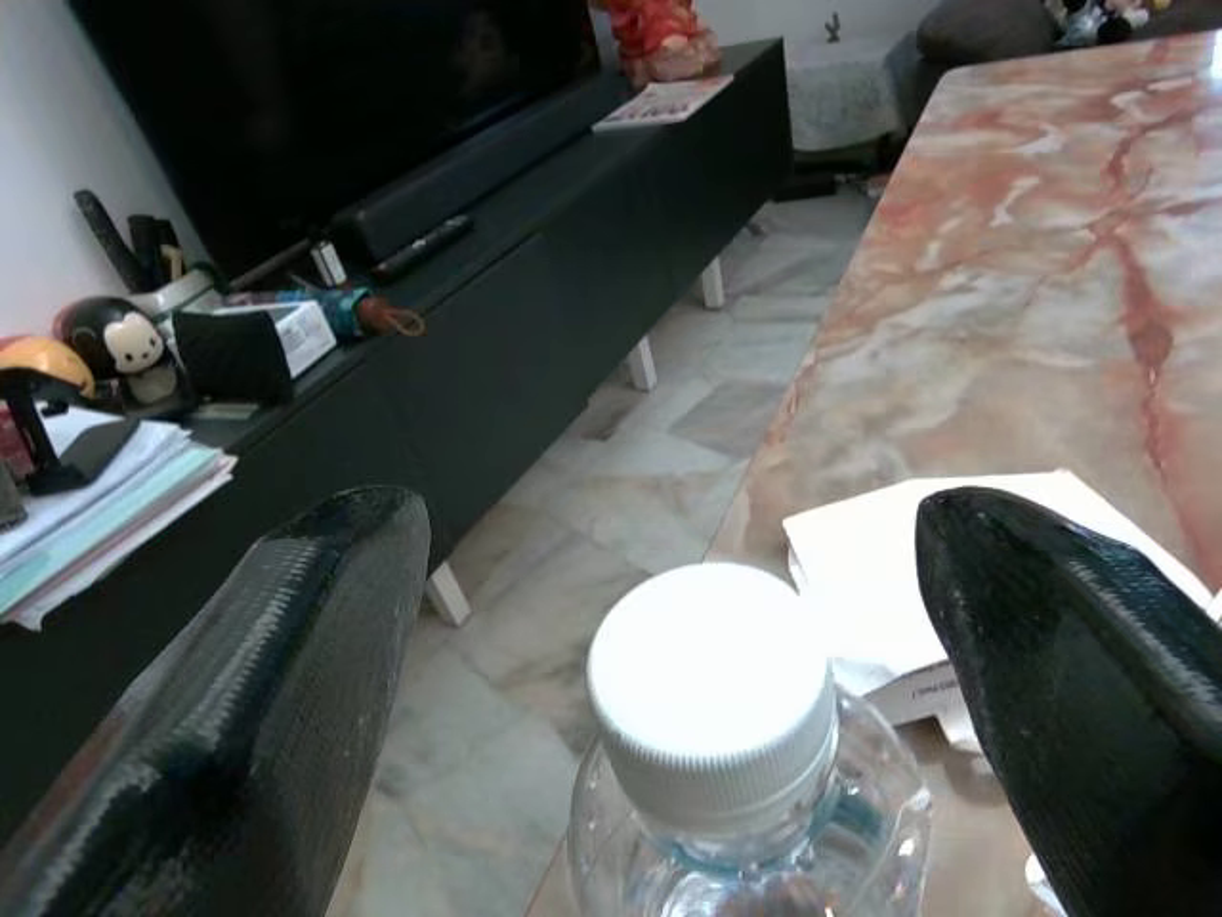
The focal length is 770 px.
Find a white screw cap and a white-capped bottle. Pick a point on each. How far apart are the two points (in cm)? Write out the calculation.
White screw cap: at (711, 677), depth ≈ 8.6 cm
White-capped bottle: at (745, 791), depth ≈ 8.1 cm
Gap across the image ≈ 1.1 cm
Depth gap = 8.6 - 8.1 = 0.5 cm
Total distance = √(gap across the image² + depth gap²) = √(1.1² + 0.5²) = 1.2 cm
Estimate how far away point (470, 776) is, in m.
1.057
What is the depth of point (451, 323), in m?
0.994
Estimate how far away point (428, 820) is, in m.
1.018
